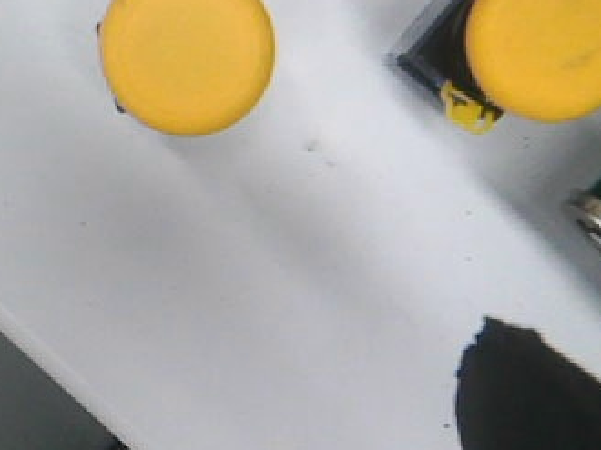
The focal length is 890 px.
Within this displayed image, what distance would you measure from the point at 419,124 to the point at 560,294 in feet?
0.229

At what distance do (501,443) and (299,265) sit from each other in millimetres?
168

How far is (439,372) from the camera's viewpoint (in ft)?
0.946

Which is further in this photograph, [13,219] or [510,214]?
[510,214]

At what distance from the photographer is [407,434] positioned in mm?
290

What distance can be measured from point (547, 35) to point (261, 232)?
0.349 ft

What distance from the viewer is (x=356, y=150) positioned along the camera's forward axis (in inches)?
10.70

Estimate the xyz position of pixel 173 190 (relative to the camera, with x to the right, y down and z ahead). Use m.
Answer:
(-0.038, -0.010, 0.266)

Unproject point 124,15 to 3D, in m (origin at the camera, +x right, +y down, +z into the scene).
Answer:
(-0.037, -0.044, 0.185)

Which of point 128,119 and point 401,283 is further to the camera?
point 401,283

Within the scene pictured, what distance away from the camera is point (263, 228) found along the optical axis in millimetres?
272

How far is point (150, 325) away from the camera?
0.272 metres

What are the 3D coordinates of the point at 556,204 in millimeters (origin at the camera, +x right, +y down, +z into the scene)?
(78, -6, 283)

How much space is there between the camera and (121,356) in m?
0.272

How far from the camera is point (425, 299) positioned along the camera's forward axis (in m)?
0.283

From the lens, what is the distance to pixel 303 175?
271 millimetres

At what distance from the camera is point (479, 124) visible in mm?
241

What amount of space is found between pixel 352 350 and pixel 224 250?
51mm

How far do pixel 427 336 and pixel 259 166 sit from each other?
0.246ft
